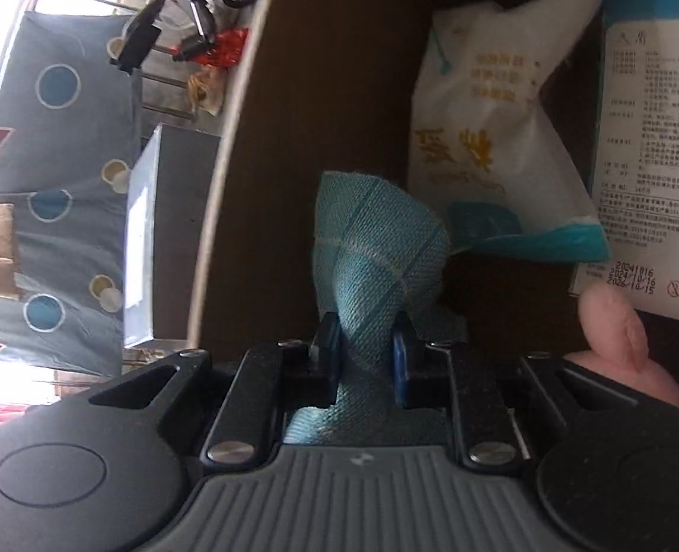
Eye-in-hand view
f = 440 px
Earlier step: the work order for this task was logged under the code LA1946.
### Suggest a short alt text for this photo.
A black gripper holds a teal cloth above a dark brown surface with packaging nearby.

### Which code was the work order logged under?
The work order was logged under the code LA1946.

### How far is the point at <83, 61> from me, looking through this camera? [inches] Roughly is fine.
about 70 inches

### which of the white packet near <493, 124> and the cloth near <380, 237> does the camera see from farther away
the white packet

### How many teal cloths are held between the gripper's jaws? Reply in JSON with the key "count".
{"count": 1}

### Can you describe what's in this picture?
A black two-jawed gripper is pinching a teal cloth with pale lines, with a white and teal packet and a printed package beside it, and a grey covering with blue circles off to the left.

